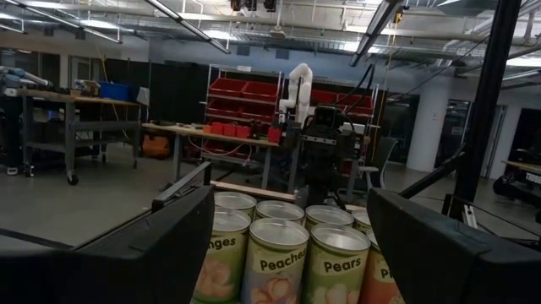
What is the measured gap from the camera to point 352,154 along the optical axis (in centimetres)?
57.3

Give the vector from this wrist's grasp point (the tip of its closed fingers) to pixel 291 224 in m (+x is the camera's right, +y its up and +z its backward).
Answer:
(0.013, -0.067, -0.229)

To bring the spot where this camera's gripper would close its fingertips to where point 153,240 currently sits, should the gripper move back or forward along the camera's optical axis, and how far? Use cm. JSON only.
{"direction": "back", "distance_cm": 4.6}

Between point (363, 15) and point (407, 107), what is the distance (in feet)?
6.105

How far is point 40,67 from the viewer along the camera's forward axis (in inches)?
171.36

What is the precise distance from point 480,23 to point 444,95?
4.471 feet

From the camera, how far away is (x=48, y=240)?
221.3 cm

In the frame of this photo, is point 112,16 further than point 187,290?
Yes

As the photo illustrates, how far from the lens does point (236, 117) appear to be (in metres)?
4.012

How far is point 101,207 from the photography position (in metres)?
2.947

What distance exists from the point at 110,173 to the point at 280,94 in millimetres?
2837

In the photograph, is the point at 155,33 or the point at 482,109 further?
the point at 155,33

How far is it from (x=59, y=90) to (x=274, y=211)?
3.997 meters

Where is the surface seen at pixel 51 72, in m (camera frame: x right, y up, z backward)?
(-3.666, 1.367, -4.486)

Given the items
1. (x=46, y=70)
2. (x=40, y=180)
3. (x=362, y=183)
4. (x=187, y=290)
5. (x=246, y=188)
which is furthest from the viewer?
(x=46, y=70)

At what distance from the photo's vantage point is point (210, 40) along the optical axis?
524.2 cm

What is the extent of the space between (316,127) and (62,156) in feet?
15.372

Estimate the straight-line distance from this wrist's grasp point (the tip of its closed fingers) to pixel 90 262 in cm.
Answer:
7.7

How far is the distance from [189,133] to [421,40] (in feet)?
12.667

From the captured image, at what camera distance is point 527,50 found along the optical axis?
3588 millimetres

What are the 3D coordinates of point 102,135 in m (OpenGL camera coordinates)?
(-2.747, 0.309, -4.401)

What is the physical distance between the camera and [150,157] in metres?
5.381

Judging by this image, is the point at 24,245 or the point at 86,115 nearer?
the point at 24,245

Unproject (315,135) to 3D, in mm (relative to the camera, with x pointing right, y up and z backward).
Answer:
(96, 42, -609)

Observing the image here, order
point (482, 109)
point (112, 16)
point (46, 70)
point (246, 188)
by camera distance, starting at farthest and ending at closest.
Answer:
point (112, 16) → point (46, 70) → point (246, 188) → point (482, 109)

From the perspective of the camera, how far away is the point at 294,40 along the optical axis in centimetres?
489.6

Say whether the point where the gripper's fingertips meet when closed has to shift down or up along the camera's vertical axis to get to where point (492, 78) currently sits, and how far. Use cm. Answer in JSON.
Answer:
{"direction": "up", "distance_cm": 19.4}
